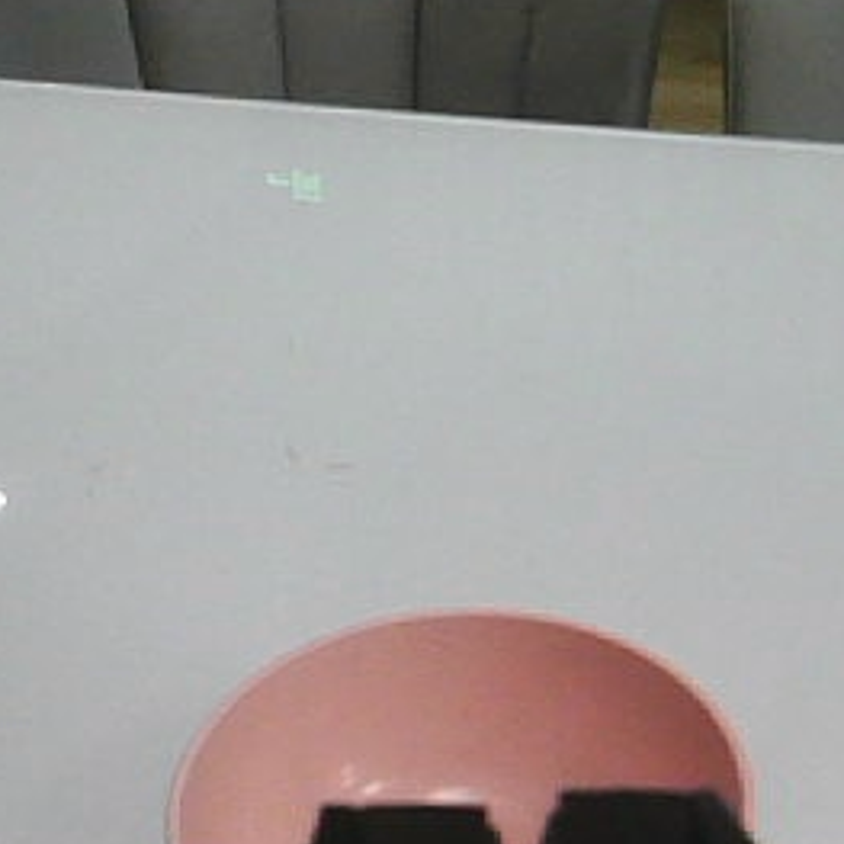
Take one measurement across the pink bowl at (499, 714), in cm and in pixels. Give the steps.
Real size ≈ 13.3 cm
Edges: (169, 827), (707, 700)
Apparent size = √((707 − 169)² + (827 − 700)²) = 553 px
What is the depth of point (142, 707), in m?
0.483
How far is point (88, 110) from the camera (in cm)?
96.1
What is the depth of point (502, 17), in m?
1.355
